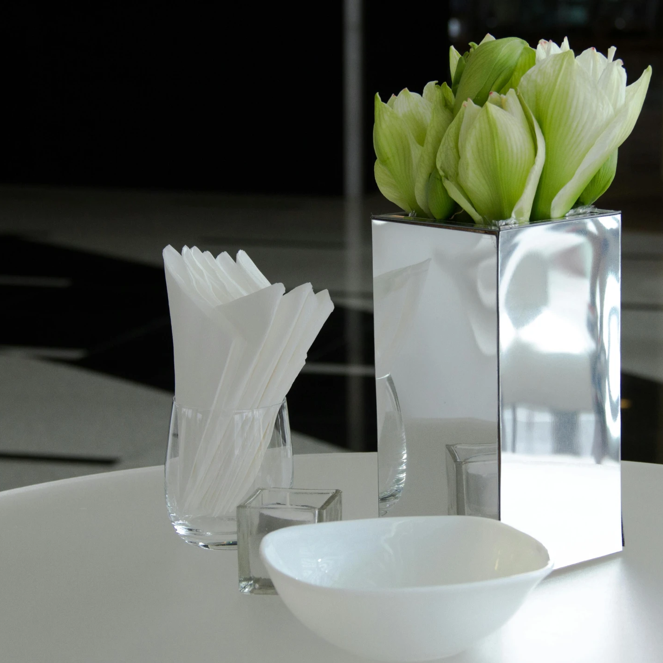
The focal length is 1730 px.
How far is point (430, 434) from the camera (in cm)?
100.5
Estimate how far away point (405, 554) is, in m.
0.942
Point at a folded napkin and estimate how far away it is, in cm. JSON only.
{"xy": [231, 366], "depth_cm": 99.8}
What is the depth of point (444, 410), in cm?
99.3
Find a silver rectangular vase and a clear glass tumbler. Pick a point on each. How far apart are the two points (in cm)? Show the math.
Silver rectangular vase: pixel (500, 376), depth ≈ 96.2 cm
Clear glass tumbler: pixel (222, 467), depth ≈ 101.6 cm
Gap across the image ≈ 16.9 cm
Depth gap = 101.6 - 96.2 = 5.4 cm
Straight-line distance = √(gap across the image² + depth gap²) = √(16.9² + 5.4²) = 17.7 cm
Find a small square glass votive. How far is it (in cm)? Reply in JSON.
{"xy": [275, 518], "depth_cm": 97.5}
